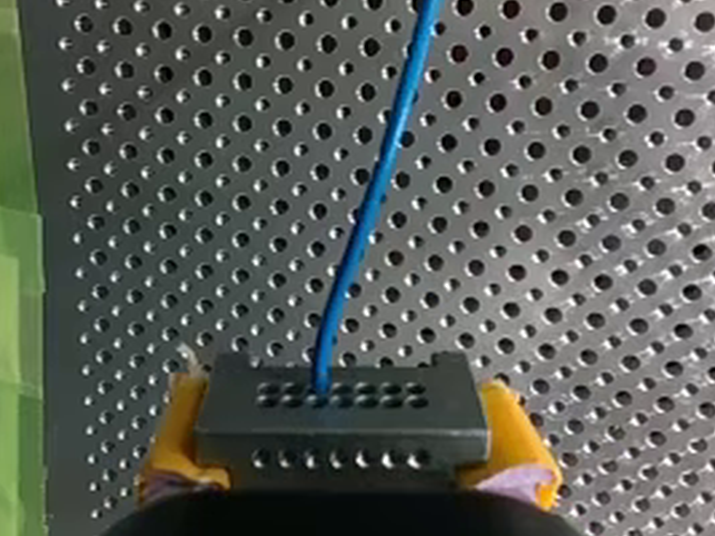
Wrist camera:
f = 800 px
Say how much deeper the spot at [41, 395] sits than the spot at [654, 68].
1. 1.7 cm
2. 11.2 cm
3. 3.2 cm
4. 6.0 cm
2.

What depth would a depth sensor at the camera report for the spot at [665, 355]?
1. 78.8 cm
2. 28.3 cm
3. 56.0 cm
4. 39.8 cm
4.

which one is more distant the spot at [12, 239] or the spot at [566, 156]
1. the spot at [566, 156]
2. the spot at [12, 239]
2.

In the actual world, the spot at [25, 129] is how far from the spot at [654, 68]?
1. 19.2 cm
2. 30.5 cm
2.

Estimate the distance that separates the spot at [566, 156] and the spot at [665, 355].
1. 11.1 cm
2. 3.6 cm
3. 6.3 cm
1.

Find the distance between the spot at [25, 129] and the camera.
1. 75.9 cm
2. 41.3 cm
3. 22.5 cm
2.

